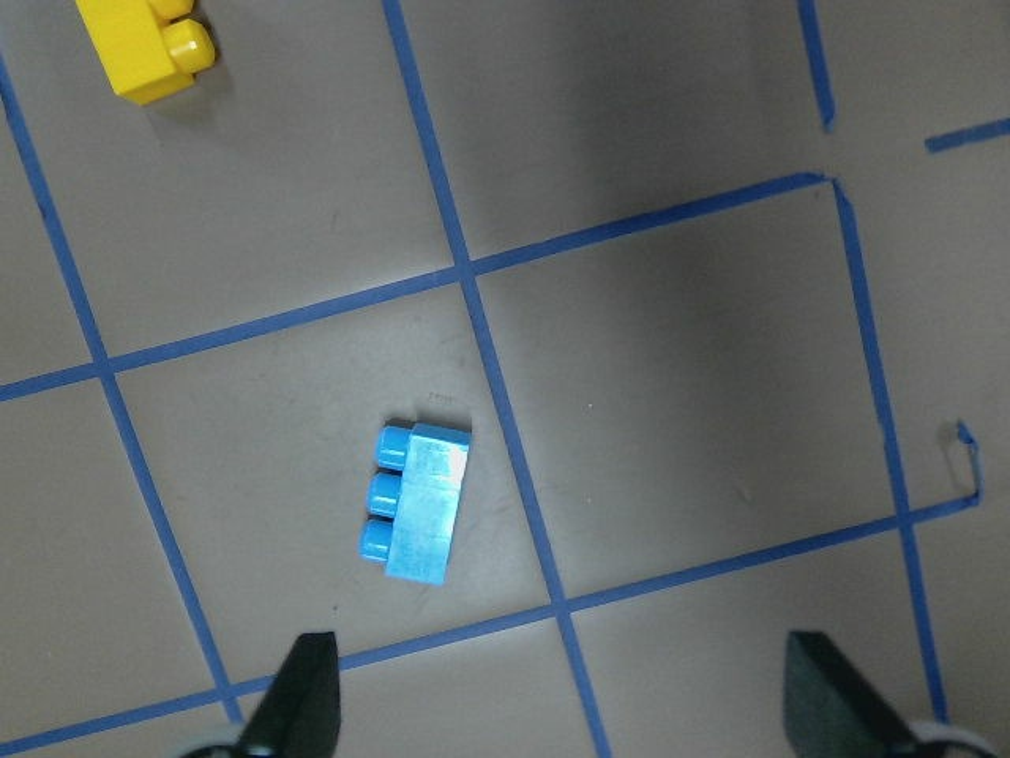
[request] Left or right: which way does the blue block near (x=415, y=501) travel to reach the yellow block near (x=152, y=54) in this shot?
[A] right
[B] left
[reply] B
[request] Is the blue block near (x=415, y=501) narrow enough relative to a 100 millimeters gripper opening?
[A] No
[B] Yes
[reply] B
